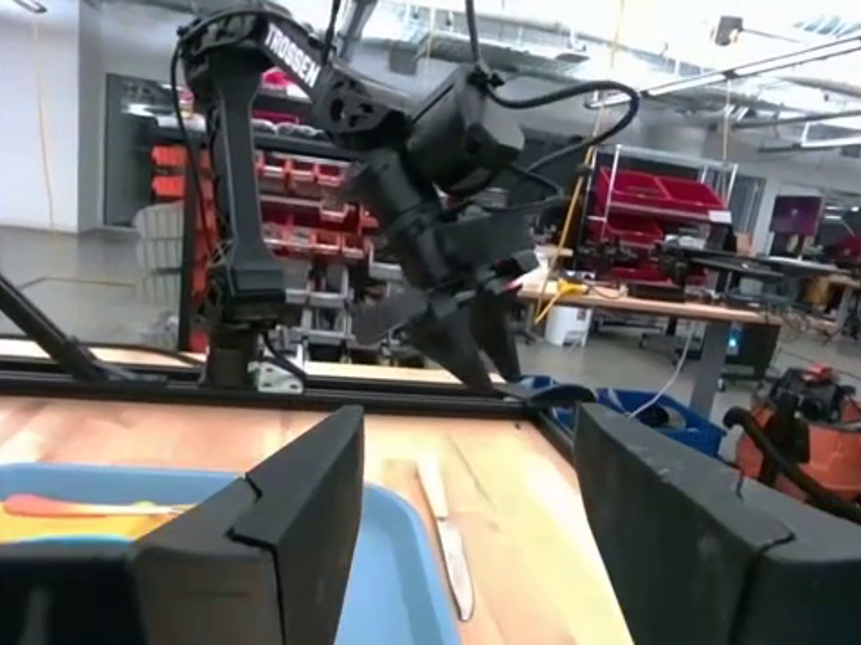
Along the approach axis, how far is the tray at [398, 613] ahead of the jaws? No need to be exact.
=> 18 centimetres
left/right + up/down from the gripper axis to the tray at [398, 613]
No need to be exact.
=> left: 2 centimetres, then down: 24 centimetres
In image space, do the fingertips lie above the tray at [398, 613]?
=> yes
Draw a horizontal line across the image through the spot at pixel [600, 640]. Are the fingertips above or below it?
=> above
